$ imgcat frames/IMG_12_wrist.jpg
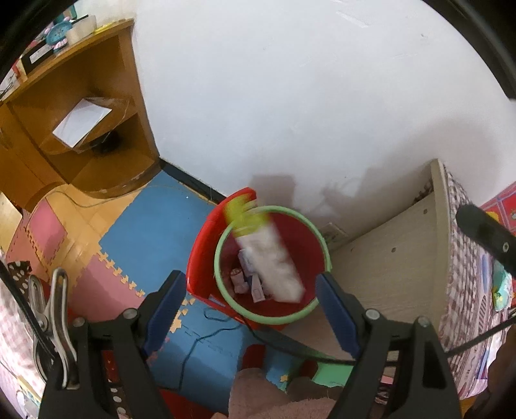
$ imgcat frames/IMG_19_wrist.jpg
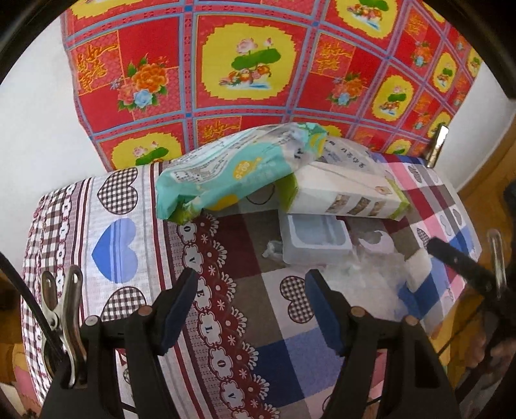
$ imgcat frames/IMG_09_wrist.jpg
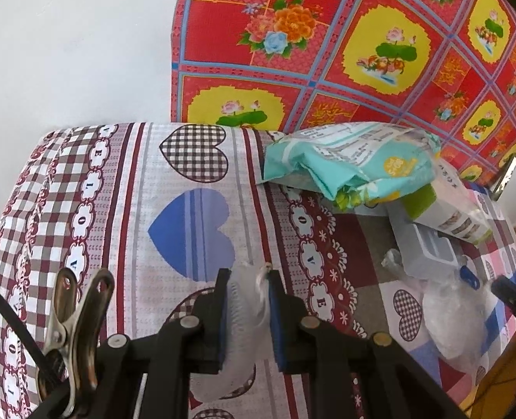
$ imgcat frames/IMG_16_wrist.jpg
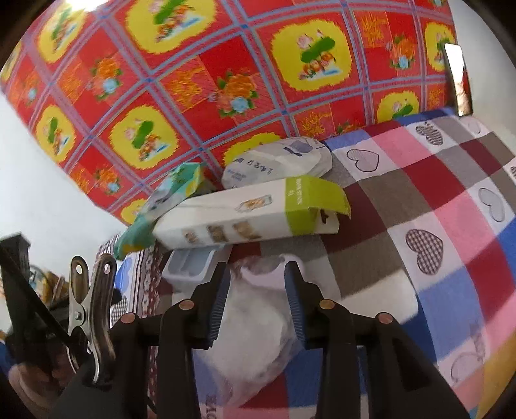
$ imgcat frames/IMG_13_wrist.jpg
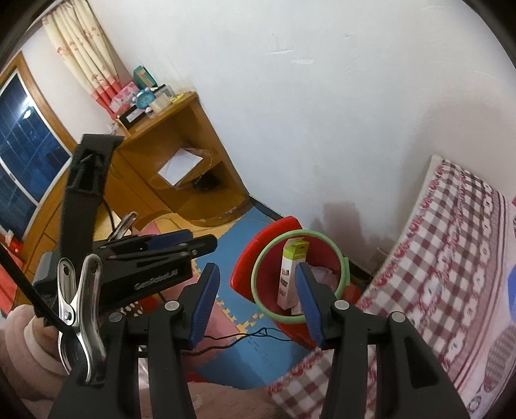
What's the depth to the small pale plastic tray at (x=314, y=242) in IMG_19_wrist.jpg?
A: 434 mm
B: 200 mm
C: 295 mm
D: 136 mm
B
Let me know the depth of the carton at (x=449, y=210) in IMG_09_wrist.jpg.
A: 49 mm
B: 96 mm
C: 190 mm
C
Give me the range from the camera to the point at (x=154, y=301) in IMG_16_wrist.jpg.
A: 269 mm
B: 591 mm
A
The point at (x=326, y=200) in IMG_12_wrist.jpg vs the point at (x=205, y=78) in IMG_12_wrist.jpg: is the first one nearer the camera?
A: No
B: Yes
A
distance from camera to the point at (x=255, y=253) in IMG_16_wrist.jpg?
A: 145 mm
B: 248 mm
B
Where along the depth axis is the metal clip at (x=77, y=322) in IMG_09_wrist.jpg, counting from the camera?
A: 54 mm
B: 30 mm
A
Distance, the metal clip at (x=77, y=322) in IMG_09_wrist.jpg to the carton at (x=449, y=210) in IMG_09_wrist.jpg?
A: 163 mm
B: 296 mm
B
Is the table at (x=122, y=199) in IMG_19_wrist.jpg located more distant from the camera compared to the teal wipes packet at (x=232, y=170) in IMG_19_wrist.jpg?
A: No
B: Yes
B
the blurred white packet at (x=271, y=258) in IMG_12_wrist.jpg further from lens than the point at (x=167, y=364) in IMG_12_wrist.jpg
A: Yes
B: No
B
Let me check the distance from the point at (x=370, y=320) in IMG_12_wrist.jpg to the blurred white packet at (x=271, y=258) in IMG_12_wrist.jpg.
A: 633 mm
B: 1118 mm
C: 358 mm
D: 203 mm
C
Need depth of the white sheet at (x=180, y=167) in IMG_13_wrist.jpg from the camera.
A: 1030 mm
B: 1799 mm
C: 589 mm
A
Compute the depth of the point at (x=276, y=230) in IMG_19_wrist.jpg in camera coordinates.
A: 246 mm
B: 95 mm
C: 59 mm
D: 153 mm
A
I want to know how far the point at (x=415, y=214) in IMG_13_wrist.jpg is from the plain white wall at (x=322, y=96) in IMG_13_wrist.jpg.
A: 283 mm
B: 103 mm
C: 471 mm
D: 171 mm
A
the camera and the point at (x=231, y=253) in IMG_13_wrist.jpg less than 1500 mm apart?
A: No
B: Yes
B
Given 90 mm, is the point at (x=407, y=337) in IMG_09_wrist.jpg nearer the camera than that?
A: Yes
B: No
B
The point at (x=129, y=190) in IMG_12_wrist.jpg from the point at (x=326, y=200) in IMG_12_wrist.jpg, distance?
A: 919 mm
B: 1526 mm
A
